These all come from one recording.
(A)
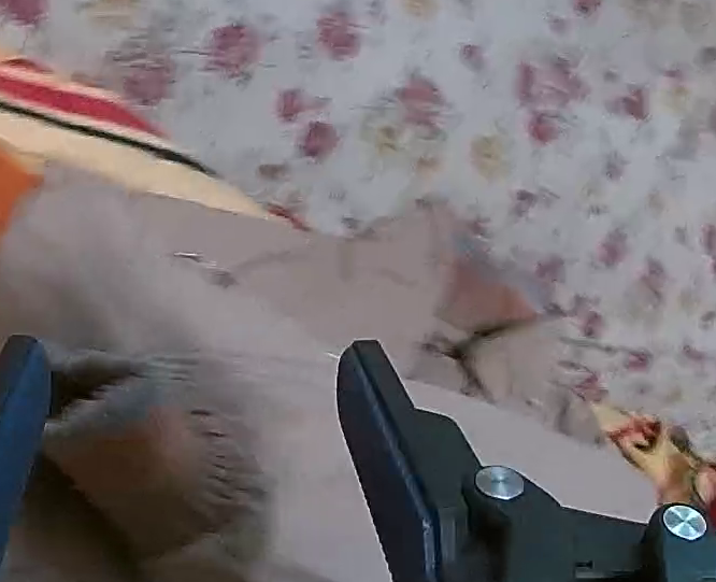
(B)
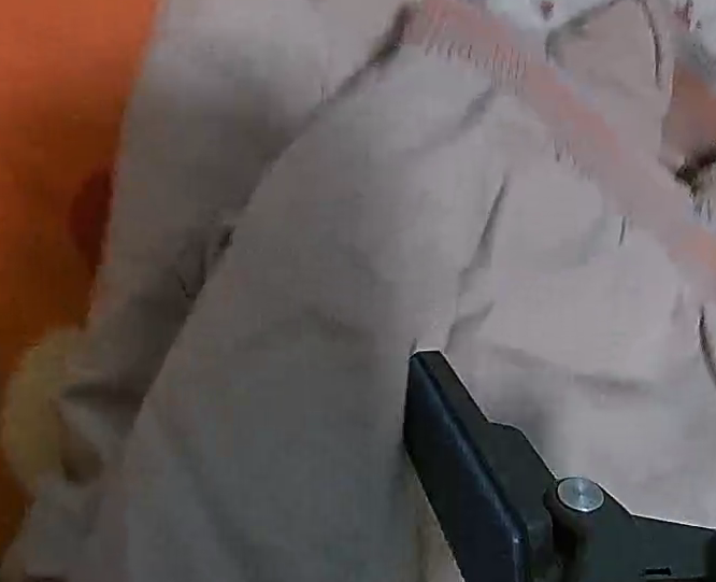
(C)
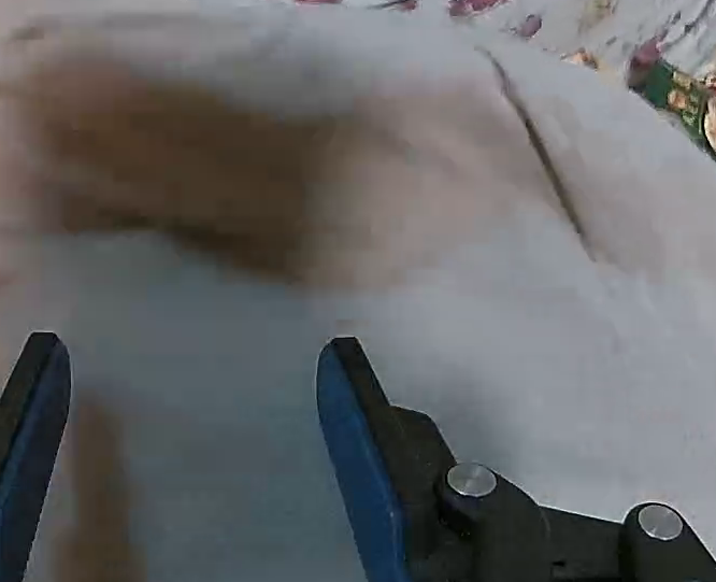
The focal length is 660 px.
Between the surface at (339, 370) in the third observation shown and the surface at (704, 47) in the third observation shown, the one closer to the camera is the surface at (339, 370) in the third observation shown.
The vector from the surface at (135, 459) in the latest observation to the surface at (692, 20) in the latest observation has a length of 396 mm.
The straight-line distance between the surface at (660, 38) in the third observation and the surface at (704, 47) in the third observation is 36 mm.
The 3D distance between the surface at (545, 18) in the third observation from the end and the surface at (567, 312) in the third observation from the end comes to 207 mm.
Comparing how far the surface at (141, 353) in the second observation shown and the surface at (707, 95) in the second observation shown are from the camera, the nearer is the surface at (141, 353) in the second observation shown.
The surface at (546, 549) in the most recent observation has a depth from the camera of 76 mm.
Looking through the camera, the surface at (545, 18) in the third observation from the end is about 396 mm away.
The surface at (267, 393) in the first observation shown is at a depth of 266 mm.
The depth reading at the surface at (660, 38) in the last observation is 349 mm.
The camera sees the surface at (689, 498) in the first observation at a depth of 543 mm.
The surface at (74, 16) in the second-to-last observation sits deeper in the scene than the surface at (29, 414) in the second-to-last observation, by 53 mm.
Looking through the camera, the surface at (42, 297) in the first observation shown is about 217 mm away.
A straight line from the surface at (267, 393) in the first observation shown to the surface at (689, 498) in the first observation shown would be 476 mm long.
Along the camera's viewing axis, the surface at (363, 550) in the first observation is 249 mm out.
